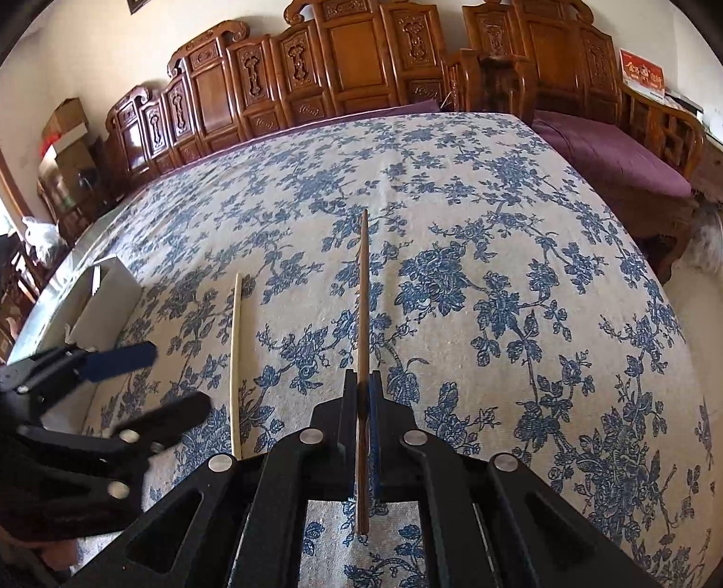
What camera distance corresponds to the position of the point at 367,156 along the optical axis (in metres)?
0.366

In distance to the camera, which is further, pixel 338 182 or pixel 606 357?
pixel 338 182

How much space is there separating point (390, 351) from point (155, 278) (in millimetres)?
293

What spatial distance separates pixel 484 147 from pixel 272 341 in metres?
0.357

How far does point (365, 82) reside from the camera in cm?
94.4

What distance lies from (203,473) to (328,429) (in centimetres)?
4.2

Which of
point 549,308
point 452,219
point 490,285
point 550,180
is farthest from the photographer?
point 550,180

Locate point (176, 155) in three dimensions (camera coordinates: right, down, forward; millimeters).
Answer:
(-1019, -781, 1240)

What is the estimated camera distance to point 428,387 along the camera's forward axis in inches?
5.67

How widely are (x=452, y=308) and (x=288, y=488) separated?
5.67 inches

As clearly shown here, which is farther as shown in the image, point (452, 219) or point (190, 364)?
point (452, 219)

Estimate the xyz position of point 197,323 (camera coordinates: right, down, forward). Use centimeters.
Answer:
(-13.7, 2.3, 21.4)

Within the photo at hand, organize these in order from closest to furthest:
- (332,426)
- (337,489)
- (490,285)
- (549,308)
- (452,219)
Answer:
1. (337,489)
2. (332,426)
3. (549,308)
4. (490,285)
5. (452,219)

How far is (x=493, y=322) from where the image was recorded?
0.161 m

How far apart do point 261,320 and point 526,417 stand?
181 millimetres

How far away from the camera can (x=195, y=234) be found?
324mm

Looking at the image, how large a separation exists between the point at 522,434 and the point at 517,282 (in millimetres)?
102

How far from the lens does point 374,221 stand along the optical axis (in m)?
0.252

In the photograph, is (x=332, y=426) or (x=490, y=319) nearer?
(x=332, y=426)

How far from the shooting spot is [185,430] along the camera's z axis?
108mm

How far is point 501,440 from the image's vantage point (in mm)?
116

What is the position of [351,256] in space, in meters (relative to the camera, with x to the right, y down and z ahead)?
(-0.008, -0.029, 0.227)

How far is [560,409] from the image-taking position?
11.6 centimetres
